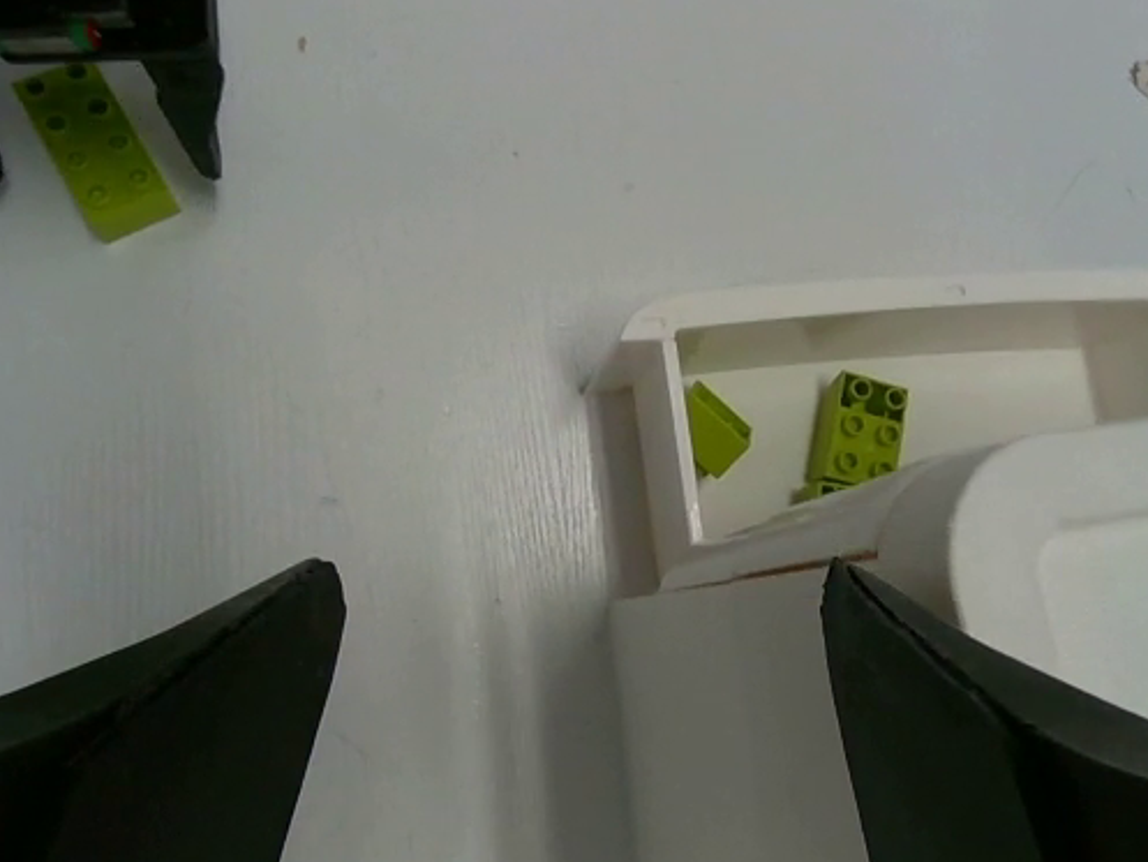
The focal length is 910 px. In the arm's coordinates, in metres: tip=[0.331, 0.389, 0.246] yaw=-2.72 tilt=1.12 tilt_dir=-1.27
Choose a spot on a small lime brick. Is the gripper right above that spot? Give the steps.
Small lime brick: pixel (114, 181)
Where the gripper would land: (472, 641)
Offset right in the picture ≈ -0.146 m
Offset up in the picture ≈ 0.170 m
Picture right, in the arm's axes = (cos(yaw), sin(yaw)) = (cos(-2.72), sin(-2.72)) = (-0.912, -0.409)
Picture up, in the arm's axes = (-sin(yaw), cos(yaw)) = (0.409, -0.912)
Move = offset right × picture right + offset up × picture up = -0.146 × (-0.912, -0.409) + 0.170 × (0.409, -0.912) = (0.203, -0.095) m
New position = tip + move = (0.331, 0.389) + (0.203, -0.095) = (0.534, 0.294) m
Length of the move = √(0.203² + (-0.095)²) = 0.224 m
Lined up (within 0.02 m)? 0.224 ≥ 0.02, so no
